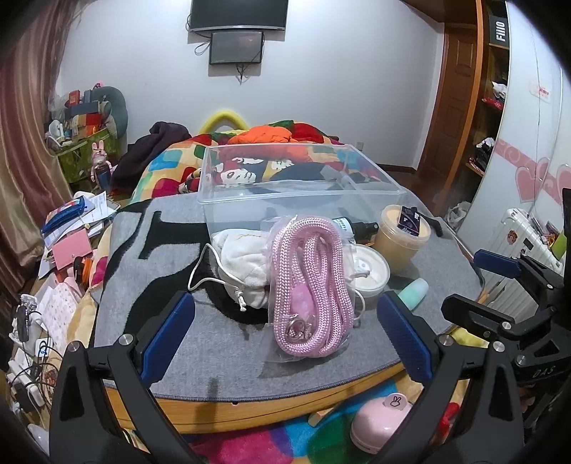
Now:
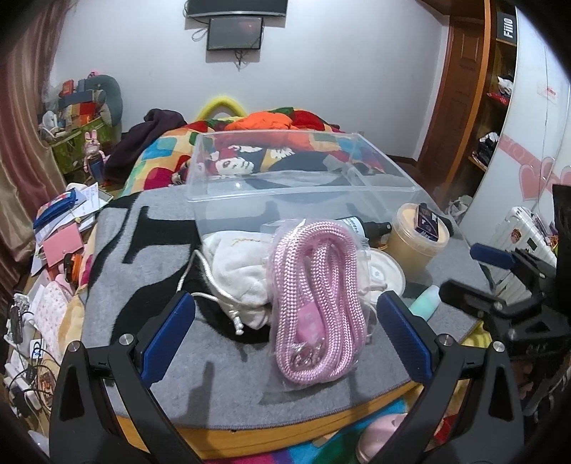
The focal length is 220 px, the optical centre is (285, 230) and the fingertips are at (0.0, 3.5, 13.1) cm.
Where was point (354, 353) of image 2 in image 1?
[343, 333]
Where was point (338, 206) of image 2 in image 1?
[330, 210]
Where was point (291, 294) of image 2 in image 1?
[285, 276]
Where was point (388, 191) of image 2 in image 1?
[375, 194]
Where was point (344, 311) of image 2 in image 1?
[333, 295]
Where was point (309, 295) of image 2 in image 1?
[301, 277]
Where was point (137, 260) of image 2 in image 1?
[151, 256]
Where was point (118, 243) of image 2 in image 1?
[133, 242]
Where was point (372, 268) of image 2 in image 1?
[359, 260]
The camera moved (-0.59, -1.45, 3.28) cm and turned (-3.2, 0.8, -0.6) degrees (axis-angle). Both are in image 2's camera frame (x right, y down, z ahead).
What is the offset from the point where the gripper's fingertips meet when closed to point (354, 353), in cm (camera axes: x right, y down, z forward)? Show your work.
Same point in image 1: (343, 333)
Lens distortion: too large to triangulate
Depth by eye ≈ 14.0 cm
Right of the camera ≈ 5.1 cm
Down from the camera ≈ 9.2 cm
Offset = (right, down, depth) - fingertips = (5.1, 9.2, 14.0) - (0.0, 3.5, 13.1) = (5.1, 5.7, 0.9) cm
Between the fingers? no
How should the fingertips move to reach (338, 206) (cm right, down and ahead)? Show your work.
Same point in image 1: (330, 210)
Lens distortion: too large to triangulate
Depth by eye ≈ 21.9 cm
Right of the camera = (x - centre x) × depth / focal length = (338 - 285) × 21.9 / 220 = 5.3 cm
Down from the camera = (y - centre y) × depth / focal length = (206 - 230) × 21.9 / 220 = -2.4 cm
Offset = (right, down, depth) - fingertips = (5.3, -2.4, 21.9) - (0.0, 3.5, 13.1) = (5.3, -5.9, 8.8) cm
Between the fingers? no
